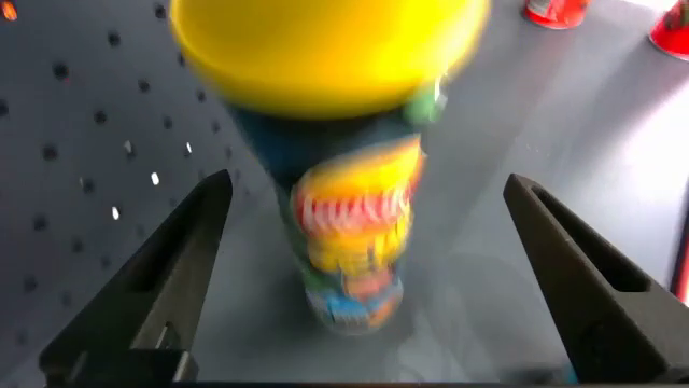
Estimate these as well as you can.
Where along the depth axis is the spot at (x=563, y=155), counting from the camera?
It's roughly 29.2 centimetres from the lens.
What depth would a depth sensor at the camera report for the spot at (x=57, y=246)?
18.6 centimetres or so.
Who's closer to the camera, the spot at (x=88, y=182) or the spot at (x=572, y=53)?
It looks like the spot at (x=88, y=182) is nearer.
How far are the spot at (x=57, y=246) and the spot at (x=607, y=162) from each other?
Looks like 38.7 centimetres.
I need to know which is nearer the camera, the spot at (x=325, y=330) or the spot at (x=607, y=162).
Should be the spot at (x=325, y=330).
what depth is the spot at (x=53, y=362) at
Roughly 6.4 centimetres.
